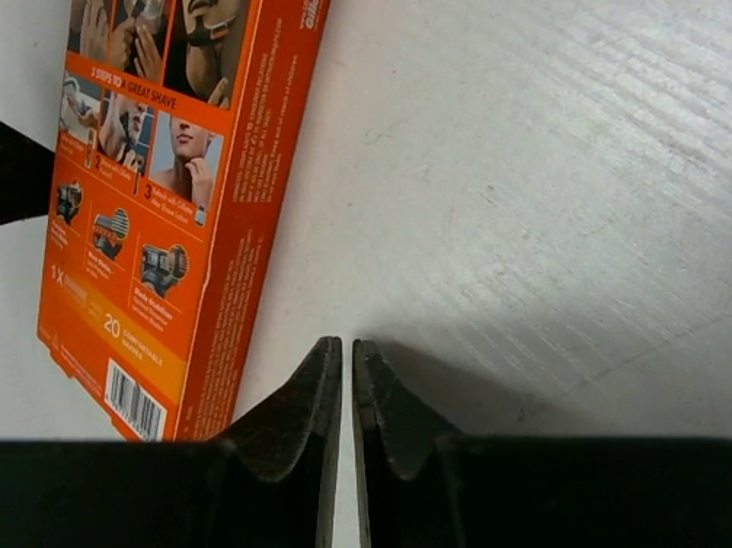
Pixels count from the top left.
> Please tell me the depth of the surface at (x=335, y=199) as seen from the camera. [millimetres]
Around 157 mm.
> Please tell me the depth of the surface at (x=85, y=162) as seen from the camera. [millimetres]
Around 191 mm.
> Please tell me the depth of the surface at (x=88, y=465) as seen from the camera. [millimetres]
Around 33 mm.
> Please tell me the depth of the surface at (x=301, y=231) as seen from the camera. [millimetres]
Around 165 mm.
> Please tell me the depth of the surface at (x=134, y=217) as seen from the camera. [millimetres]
Around 175 mm.
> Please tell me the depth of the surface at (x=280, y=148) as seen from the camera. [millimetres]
Around 158 mm.
